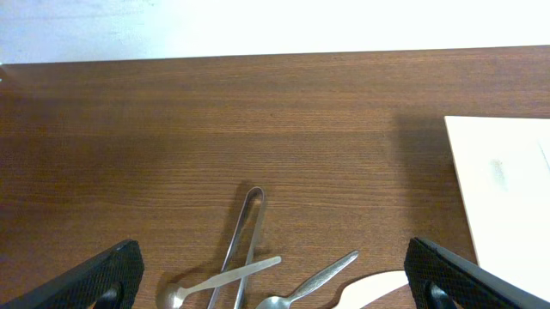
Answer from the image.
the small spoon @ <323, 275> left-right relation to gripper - right
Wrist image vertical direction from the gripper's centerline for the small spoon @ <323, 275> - down
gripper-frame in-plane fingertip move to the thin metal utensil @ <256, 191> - 23 mm to the left, 117 mm down
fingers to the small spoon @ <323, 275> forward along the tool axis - 136 mm
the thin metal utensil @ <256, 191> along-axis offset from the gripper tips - 215 mm
